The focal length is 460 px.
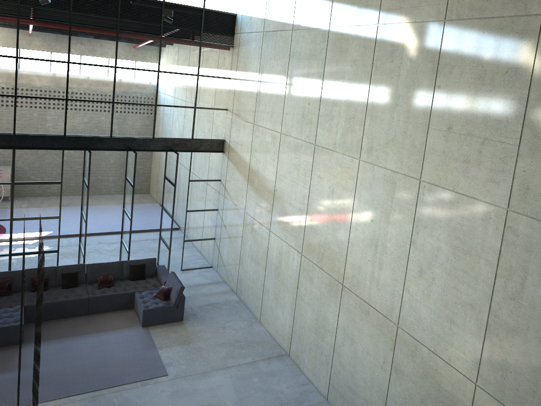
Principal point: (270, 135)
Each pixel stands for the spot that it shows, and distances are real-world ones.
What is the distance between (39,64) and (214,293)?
7134 millimetres

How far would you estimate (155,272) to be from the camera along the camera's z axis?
11863 millimetres

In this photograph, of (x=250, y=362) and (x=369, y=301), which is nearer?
(x=369, y=301)

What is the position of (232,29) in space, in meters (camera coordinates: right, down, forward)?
(-1.06, -2.91, 12.83)

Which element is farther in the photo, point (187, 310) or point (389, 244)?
point (187, 310)

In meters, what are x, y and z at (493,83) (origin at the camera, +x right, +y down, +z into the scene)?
(2.77, -0.65, 5.76)

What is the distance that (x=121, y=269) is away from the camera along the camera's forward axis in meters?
11.5

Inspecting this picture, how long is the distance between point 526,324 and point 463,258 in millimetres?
1031

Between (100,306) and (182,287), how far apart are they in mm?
1941

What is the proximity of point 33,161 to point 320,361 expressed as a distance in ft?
25.9

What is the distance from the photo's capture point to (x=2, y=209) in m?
10.9

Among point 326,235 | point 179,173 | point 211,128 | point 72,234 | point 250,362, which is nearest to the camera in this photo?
point 326,235

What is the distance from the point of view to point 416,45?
273 inches

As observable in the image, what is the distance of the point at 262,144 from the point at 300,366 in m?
4.88

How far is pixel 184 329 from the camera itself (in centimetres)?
1041

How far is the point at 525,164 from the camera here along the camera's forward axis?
17.6 ft

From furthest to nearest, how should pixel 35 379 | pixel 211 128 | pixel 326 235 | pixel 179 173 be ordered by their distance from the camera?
1. pixel 179 173
2. pixel 211 128
3. pixel 326 235
4. pixel 35 379

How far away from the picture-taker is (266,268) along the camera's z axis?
1083 cm

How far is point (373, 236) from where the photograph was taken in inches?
299

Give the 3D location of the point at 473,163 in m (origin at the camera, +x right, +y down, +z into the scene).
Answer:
(2.62, 0.36, 5.99)

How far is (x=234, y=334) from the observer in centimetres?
1039

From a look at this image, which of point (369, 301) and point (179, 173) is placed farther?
point (179, 173)

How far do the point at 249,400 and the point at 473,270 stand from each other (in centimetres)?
492
